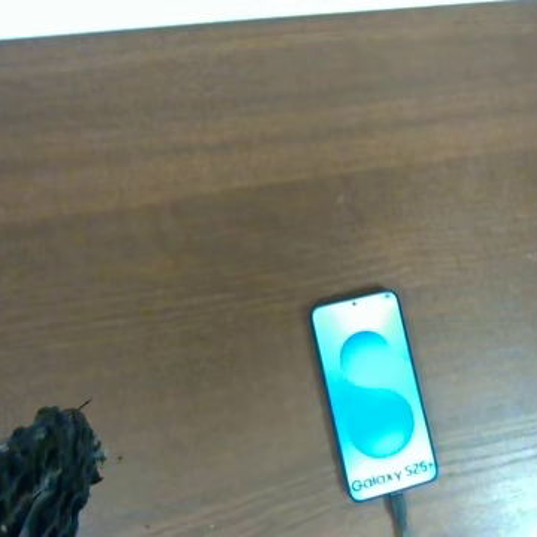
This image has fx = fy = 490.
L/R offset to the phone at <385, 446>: 4 centimeters right
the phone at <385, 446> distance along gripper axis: 21 centimeters
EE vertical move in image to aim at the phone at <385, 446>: down
